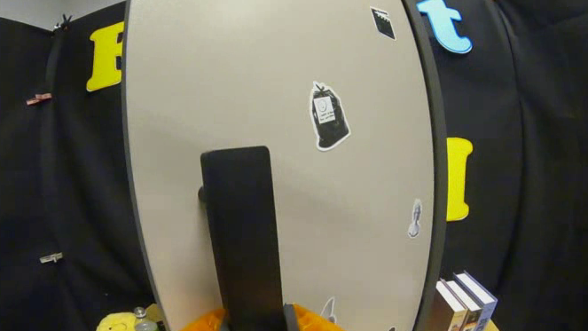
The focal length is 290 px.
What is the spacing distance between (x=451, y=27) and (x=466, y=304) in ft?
3.052

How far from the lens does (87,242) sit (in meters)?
0.789

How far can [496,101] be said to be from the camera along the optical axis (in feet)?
2.547

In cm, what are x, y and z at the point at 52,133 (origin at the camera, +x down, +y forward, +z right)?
(-15.1, 76.0, -83.8)

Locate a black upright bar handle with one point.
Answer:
(243, 245)

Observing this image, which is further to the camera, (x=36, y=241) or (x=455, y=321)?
(x=36, y=241)

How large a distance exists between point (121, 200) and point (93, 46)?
2.266 ft

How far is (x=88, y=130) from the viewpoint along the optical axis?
0.822 meters

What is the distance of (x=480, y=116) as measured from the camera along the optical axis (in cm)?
79.5

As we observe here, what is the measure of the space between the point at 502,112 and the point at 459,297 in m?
0.693

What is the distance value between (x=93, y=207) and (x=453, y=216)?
47.11 inches

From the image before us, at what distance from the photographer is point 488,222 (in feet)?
2.670

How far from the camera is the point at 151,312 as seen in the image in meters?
0.756

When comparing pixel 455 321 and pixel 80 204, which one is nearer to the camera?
pixel 455 321

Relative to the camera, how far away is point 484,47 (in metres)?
0.761

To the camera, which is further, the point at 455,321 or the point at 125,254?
the point at 125,254

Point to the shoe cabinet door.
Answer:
(256, 50)

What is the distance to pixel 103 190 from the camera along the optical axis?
0.804m

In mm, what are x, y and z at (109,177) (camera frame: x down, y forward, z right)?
(38, 820, -604)
